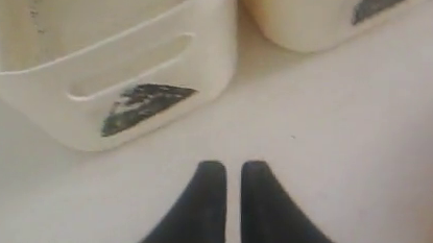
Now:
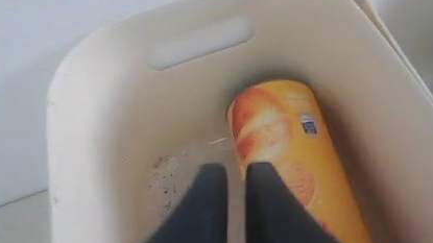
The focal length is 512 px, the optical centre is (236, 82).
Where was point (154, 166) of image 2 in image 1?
out of view
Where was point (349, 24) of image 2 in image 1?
out of view
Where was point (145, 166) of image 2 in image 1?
out of view
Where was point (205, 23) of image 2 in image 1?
out of view
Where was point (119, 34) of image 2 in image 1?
out of view
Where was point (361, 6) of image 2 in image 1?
out of view
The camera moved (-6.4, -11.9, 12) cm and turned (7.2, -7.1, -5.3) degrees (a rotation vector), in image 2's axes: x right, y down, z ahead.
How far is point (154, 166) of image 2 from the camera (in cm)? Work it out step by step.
Same point in image 1: out of view, so can't triangulate
Estimated depth ≈ 38.8 cm
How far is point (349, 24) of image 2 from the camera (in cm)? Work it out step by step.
Same point in image 1: out of view, so can't triangulate
Estimated depth ≈ 28.7 cm
